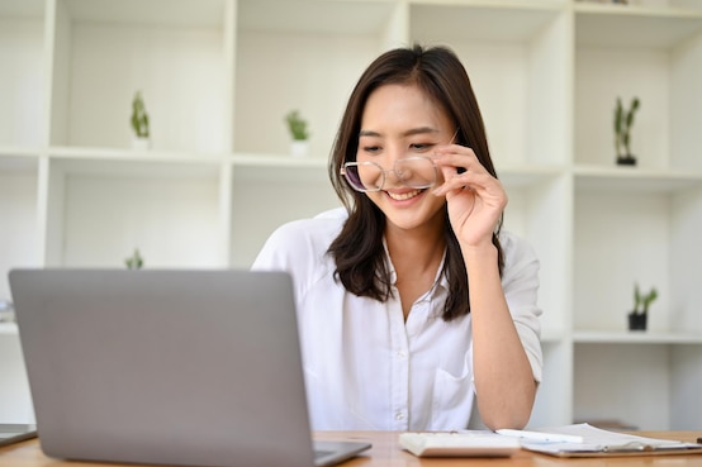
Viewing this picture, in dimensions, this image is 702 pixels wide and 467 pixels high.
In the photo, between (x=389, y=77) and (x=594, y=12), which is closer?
(x=389, y=77)

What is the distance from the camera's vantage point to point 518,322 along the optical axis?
1.78 metres

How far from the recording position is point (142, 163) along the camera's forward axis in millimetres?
2859

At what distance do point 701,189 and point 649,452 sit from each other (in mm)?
2170

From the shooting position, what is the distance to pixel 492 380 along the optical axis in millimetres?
1626

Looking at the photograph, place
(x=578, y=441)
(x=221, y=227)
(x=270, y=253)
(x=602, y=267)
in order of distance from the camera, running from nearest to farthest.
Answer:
(x=578, y=441) → (x=270, y=253) → (x=221, y=227) → (x=602, y=267)

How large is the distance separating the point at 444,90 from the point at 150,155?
120 centimetres

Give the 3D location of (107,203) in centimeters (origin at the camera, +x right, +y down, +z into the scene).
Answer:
(-83, -10, 317)

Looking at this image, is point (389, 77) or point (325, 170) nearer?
point (389, 77)

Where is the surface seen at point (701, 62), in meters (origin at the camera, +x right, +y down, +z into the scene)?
(1.19, -0.58, 3.15)

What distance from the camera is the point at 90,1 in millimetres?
2964

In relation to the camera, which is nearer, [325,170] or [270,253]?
[270,253]

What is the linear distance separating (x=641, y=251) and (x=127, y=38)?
1982 millimetres

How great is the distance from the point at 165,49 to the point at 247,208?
618mm

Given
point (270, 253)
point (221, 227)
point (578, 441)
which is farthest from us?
point (221, 227)

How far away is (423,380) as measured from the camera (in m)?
1.82

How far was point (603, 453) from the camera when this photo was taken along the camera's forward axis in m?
1.13

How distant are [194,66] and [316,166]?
697mm

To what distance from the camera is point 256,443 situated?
3.14ft

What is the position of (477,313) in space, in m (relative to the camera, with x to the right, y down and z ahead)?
(0.22, 0.14, 1.62)

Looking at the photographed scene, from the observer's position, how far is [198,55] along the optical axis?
127 inches

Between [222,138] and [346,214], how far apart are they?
2.90 feet

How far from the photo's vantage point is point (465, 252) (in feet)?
5.52
